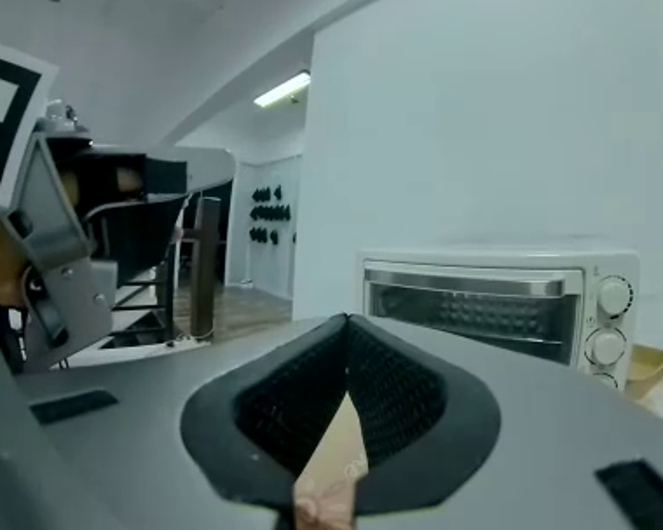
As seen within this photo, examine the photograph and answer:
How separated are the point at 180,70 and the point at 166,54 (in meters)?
0.599

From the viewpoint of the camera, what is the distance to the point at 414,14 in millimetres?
662

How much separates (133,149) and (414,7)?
1130 millimetres

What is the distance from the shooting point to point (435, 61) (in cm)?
64.8

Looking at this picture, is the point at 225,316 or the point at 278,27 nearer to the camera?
the point at 278,27

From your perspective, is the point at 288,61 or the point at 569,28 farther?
the point at 288,61

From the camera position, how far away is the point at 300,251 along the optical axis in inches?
43.75

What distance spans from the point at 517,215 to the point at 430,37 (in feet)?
2.222

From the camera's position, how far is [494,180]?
597 millimetres

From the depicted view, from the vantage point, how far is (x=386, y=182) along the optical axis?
2.689ft

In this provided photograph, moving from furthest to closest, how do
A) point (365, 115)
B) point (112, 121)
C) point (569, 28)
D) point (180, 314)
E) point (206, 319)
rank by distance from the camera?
point (112, 121) → point (180, 314) → point (206, 319) → point (365, 115) → point (569, 28)

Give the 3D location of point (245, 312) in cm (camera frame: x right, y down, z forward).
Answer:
(-103.7, 60.3, 324.7)

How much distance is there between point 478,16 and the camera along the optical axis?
20.39 inches

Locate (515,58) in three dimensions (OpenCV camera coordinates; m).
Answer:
(0.527, -0.551, 0.485)

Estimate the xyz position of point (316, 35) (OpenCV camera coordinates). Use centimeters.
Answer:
(-10.0, -114.9, 101.4)

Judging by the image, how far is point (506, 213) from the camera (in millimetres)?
589

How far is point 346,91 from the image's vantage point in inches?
35.67

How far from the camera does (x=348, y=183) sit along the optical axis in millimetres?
926

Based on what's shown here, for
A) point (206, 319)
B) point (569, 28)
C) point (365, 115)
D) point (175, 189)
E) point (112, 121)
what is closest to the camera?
point (175, 189)

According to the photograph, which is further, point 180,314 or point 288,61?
point 180,314

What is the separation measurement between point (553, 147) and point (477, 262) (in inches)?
18.56

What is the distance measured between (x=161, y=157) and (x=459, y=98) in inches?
31.95

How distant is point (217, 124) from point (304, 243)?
3.833 metres
